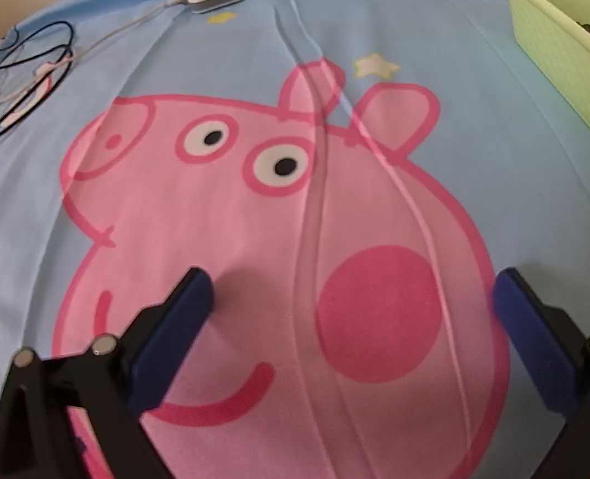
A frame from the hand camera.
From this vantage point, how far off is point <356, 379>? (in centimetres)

Estimated at 10.1 cm.

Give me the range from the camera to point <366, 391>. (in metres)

It's 0.099 m away.

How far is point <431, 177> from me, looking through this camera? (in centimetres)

Close to 13.3 cm.

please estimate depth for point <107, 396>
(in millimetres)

Estimated at 60 mm.

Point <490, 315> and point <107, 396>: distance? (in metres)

~0.115 m

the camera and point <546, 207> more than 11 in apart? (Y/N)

N

